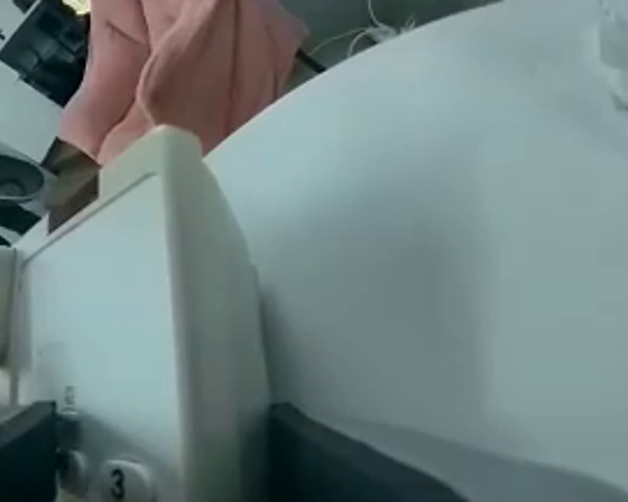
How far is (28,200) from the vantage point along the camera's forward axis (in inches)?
48.10

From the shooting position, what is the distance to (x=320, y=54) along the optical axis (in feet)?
4.03

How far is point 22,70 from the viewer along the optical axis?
1879mm

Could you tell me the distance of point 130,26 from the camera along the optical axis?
0.88 meters

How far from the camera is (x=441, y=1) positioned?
0.99 m

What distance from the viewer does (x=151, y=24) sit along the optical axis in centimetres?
89.2

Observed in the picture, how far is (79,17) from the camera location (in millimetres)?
2324

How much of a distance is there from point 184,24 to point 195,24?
0.080 feet

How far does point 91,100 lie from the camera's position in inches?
33.63

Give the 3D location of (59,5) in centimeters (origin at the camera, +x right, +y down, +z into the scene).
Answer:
(-198.1, -221.3, 204.6)

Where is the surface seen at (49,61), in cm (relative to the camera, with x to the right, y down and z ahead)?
(-207.7, -167.6, 210.8)

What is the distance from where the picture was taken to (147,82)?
0.53 metres

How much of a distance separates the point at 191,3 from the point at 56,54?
2854mm

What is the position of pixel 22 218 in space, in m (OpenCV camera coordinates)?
(-1.490, -0.168, 1.372)
